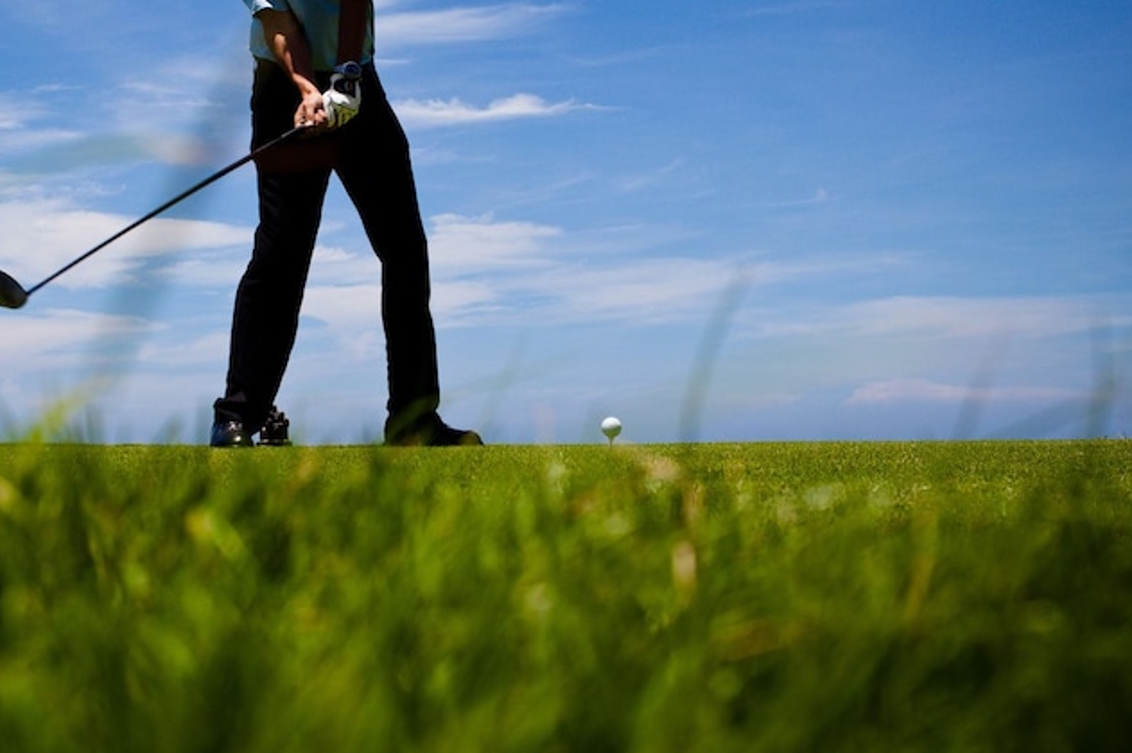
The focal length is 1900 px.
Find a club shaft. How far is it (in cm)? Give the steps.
Pixel: (169, 207)
Edge pixels: (27, 293), (305, 128)
Span in pixels = √((305 - 27)² + (293 - 128)²) = 323 px
Actual span ≈ 84.1 cm
Depth = focal length × actual span / span in pixels = 1900 × 84.1 / 323 = 494.7 cm
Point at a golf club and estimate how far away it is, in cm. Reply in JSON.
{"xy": [15, 293], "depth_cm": 478.3}
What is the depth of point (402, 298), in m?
5.231
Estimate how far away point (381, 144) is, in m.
5.142
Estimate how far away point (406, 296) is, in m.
5.234
